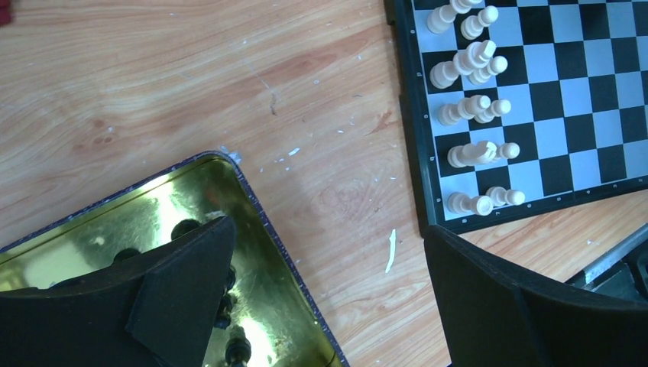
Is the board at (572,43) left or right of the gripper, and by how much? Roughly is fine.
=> Best guess: 207 mm to the right.
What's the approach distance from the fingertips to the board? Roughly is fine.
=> About 198 mm, forward only.
